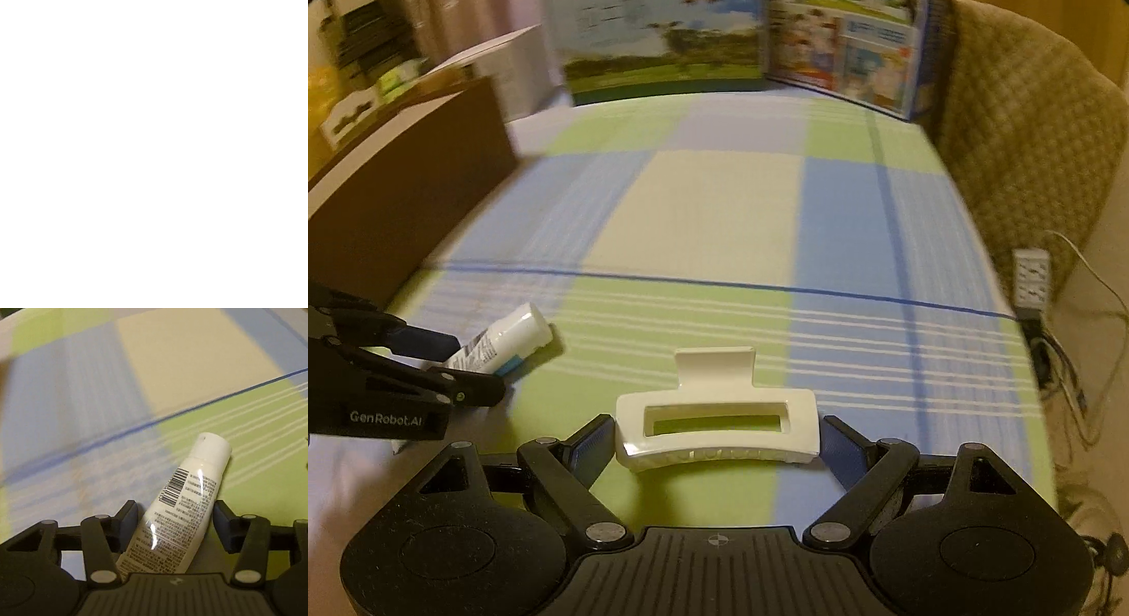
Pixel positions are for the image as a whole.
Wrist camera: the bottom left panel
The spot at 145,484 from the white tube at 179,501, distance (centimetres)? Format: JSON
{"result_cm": 3.7}

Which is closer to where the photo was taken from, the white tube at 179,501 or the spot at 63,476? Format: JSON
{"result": "white tube at 179,501"}

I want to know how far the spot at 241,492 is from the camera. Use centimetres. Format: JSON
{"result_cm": 16.3}

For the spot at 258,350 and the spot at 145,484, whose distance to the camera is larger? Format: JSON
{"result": "spot at 258,350"}

